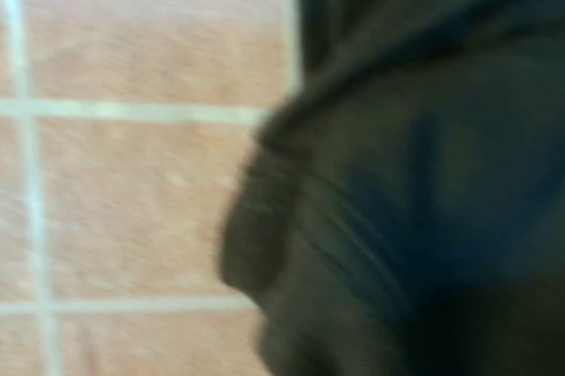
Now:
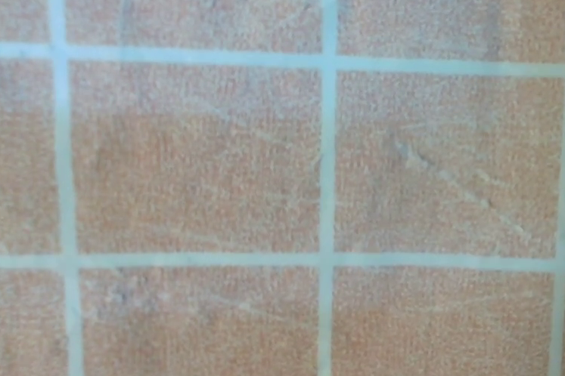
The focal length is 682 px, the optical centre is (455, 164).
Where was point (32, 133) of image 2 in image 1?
out of view
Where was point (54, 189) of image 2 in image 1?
out of view
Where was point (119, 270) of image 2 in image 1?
out of view
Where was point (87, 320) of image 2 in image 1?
out of view
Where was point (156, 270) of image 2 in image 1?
out of view
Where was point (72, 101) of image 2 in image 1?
out of view
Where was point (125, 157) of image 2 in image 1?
out of view
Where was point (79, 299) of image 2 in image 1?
out of view
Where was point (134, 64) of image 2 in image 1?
out of view
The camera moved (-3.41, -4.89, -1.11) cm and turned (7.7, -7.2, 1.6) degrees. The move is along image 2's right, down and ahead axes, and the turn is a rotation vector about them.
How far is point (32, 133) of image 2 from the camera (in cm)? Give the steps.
Same point in image 1: out of view, so can't triangulate
Depth ≈ 12.5 cm
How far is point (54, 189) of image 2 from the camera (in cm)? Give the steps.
Same point in image 1: out of view, so can't triangulate
Depth ≈ 12.7 cm
